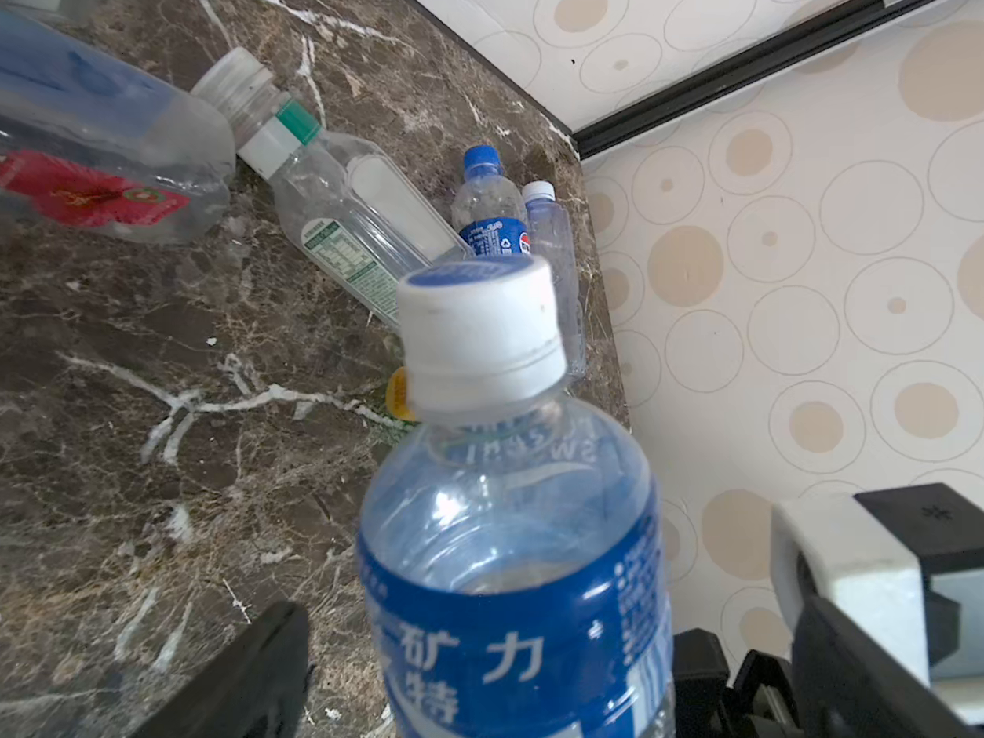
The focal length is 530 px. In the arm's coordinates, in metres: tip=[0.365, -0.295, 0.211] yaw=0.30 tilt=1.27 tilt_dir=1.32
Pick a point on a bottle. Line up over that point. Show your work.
Bottle: pixel (508, 592)
Where the gripper would land: (53, 634)
Error right in the picture ≈ -0.013 m (measured parallel to the ground, though from here the point appears right of the landing spot)
Error up in the picture ≈ 0.005 m
Picture right, in the arm's axes = (cos(yaw), sin(yaw)) = (cos(0.30), sin(0.30)) = (0.955, 0.296)
Picture up, in the arm's axes = (-sin(yaw), cos(yaw)) = (-0.296, 0.955)
Move = error right · picture right + error up · picture up = -0.013 · (0.955, 0.296) + 0.005 · (-0.296, 0.955) = (-0.014, 0.001) m
Goal = tip + move = (0.365, -0.295) + (-0.014, 0.001) = (0.351, -0.294) m
Length of the move = √((-0.014)² + 0.001²) = 0.014 m
Already lined up (within 0.02 m)? 0.014 < 0.02, so yes
